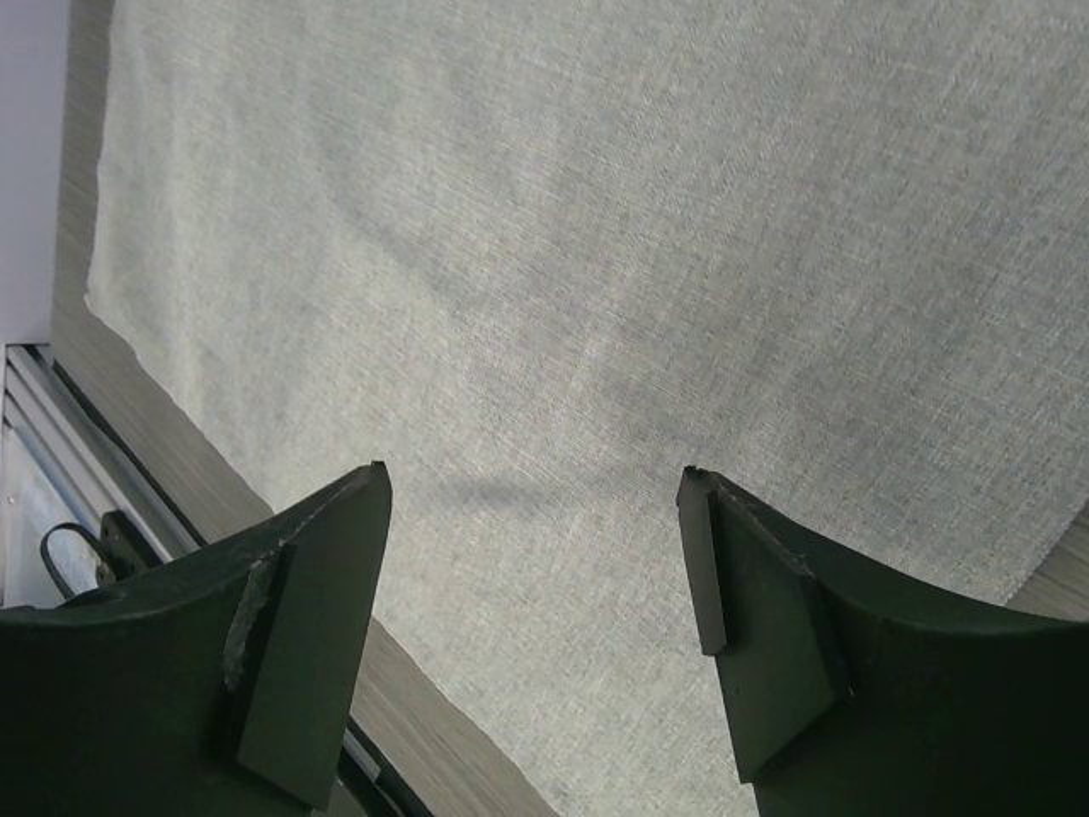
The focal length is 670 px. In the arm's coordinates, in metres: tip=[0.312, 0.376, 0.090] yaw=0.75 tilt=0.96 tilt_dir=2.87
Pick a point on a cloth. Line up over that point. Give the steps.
Cloth: at (541, 256)
Where the gripper would land: (674, 448)
Gap right in the image ≈ -0.050 m
Gap up in the image ≈ 0.061 m
Image right, in the arm's axes = (cos(yaw), sin(yaw)) = (cos(0.75), sin(0.75)) = (0.732, 0.682)
Image up, in the arm's axes = (-sin(yaw), cos(yaw)) = (-0.682, 0.732)
Move = gap right · image right + gap up · image up = -0.050 · (0.732, 0.682) + 0.061 · (-0.682, 0.732) = (-0.078, 0.011) m
New position = tip + move = (0.312, 0.376) + (-0.078, 0.011) = (0.234, 0.387) m
Length of the move = √((-0.078)² + 0.011²) = 0.079 m
Already lined up (within 0.02 m)? 0.079 ≥ 0.02, so no
